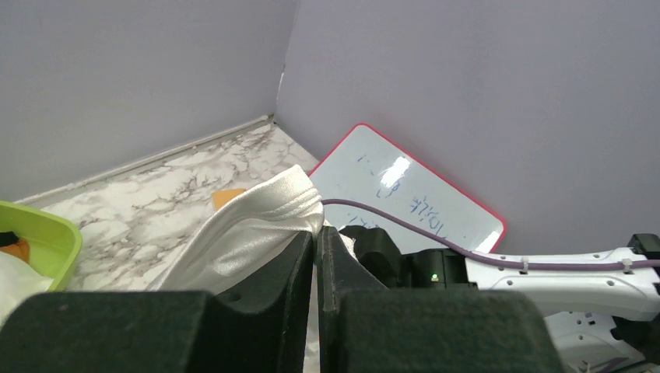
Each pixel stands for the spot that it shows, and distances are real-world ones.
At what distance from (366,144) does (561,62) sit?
15.87 inches

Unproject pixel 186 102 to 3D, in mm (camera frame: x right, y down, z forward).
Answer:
(-340, -204, 779)

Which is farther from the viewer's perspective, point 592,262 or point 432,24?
point 432,24

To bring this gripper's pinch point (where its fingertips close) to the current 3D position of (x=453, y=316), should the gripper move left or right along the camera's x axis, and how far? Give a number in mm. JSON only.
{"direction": "right", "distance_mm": 19}

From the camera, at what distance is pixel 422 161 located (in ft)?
2.669

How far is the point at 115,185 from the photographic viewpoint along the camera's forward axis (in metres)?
0.706

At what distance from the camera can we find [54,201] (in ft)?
2.114

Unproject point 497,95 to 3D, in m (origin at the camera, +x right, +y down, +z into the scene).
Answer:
(0.319, -0.185, 0.648)

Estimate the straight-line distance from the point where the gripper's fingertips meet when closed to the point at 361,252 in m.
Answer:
0.219

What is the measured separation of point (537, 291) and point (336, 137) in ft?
2.236

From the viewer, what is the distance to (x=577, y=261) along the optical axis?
36.4 cm

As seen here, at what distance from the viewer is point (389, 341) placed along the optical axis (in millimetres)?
31

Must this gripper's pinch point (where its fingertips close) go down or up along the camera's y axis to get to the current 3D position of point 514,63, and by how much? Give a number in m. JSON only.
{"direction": "up", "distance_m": 0.251}

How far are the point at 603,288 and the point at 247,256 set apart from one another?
37.5cm

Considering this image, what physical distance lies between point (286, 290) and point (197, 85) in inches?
31.42

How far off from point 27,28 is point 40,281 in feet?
1.233

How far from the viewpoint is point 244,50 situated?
31.89 inches

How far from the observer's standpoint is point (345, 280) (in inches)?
3.33

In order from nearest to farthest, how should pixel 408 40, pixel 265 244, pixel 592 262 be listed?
pixel 265 244
pixel 592 262
pixel 408 40

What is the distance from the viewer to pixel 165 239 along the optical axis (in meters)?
0.658

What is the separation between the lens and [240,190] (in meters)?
0.791

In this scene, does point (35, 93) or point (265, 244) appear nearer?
point (265, 244)

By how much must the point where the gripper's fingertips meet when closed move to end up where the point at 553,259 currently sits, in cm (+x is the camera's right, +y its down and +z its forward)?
(25.2, 5.8, 22.2)

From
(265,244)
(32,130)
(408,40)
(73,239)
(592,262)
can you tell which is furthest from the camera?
(408,40)

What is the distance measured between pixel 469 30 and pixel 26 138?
812mm

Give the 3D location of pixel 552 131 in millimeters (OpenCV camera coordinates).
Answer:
(405, -109, 617)

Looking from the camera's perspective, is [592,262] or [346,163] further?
[346,163]
